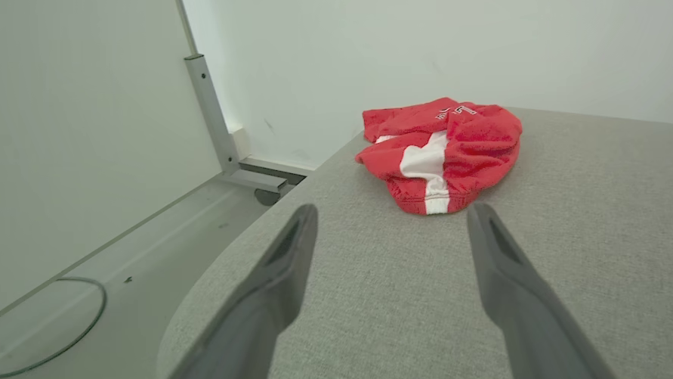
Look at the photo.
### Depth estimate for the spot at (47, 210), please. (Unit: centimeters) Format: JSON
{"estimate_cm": 71.6}

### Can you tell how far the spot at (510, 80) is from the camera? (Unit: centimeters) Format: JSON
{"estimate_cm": 64.6}

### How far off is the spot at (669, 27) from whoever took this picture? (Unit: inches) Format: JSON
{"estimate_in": 19.4}

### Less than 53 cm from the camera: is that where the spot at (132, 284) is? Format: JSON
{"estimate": false}

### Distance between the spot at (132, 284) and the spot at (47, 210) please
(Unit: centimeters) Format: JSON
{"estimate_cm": 23.4}

